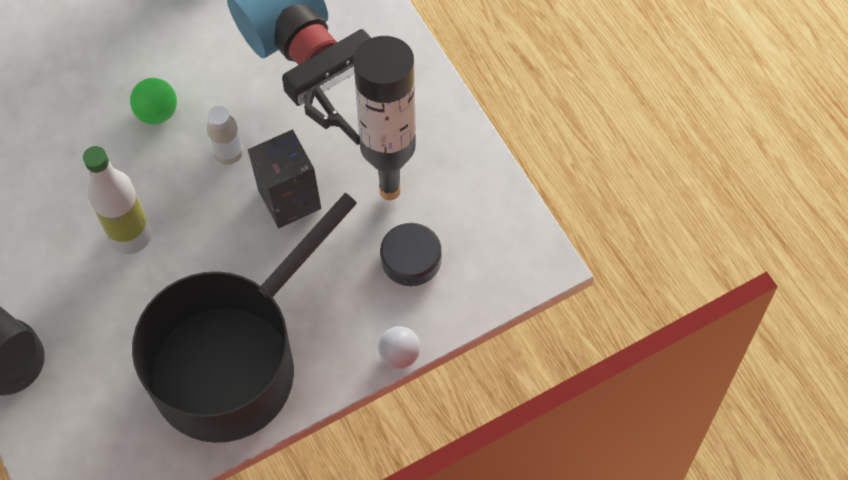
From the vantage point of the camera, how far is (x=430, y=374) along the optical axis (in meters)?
2.671

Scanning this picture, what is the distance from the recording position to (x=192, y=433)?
6.377ft

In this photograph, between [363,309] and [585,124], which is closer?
[363,309]

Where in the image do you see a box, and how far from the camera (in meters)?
(285,178), 1.995 meters

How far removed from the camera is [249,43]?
6.921 ft

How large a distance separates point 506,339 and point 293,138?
0.817 meters

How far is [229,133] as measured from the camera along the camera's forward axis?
6.818 feet

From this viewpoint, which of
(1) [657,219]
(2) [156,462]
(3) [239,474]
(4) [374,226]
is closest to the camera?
(2) [156,462]

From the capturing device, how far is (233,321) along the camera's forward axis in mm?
2035

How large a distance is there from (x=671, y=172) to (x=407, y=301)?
3.143 ft

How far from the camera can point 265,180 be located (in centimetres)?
199.4

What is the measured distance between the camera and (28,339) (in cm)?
193.9

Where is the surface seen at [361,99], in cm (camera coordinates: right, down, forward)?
(-7.9, -17.8, 188.1)

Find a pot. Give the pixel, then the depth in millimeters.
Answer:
(223, 346), 2020 millimeters

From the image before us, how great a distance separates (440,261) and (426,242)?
0.108 feet

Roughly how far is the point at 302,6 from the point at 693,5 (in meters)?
1.201

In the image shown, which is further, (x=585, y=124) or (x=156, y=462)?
(x=585, y=124)

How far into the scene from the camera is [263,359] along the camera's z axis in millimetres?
2010

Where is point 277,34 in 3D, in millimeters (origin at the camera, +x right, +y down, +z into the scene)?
(-201, -282, 2040)
